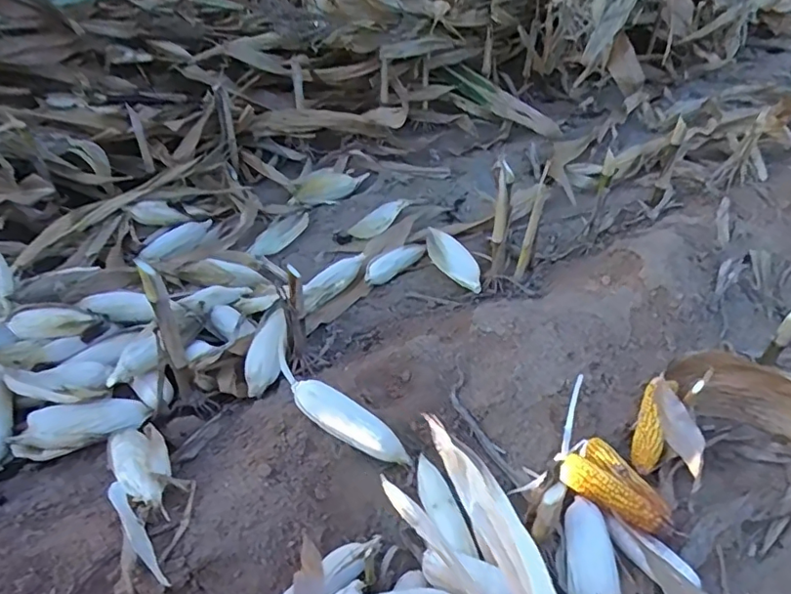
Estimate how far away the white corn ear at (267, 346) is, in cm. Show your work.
Opposite edges: (274, 310), (259, 397)
Physical size ≈ 16.8 cm
Size in the image = √((274 − 259)² + (397 − 310)²) = 88 px
Focal length ≈ 560 px
Depth = focal length × physical size / size in the image = 560 × 16.8 / 88 = 106.9 cm
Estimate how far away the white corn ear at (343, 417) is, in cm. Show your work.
Opposite edges: (293, 384), (410, 463)
Physical size ≈ 22.6 cm
Size in the image = √((410 − 293)² + (463 − 384)²) = 141 px
Depth = focal length × physical size / size in the image = 560 × 22.6 / 141 = 89.8 cm
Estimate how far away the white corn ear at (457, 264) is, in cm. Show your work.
Opposite edges: (426, 237), (480, 283)
Physical size ≈ 17.1 cm
Size in the image = √((480 − 426)² + (283 − 237)²) = 71 px
Depth = focal length × physical size / size in the image = 560 × 17.1 / 71 = 134.9 cm
